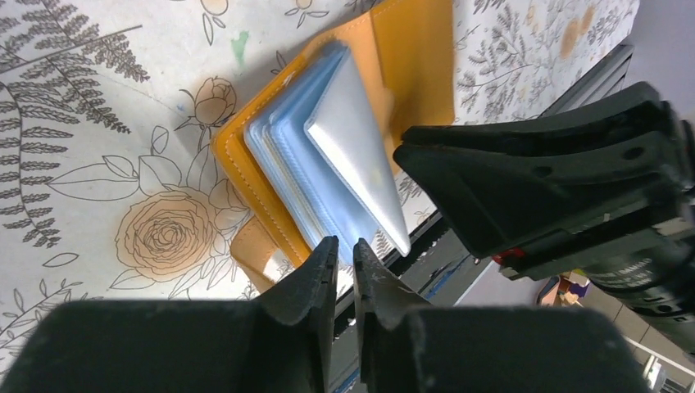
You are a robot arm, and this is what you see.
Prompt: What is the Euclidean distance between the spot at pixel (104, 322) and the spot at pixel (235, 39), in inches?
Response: 5.0in

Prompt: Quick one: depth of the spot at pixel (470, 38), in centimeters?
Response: 23.7cm

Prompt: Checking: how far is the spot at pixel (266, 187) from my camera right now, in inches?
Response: 5.7in

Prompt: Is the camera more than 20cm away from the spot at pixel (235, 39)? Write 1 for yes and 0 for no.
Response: 0

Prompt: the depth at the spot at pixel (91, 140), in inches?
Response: 4.5in

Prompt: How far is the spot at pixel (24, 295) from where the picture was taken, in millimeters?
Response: 117mm

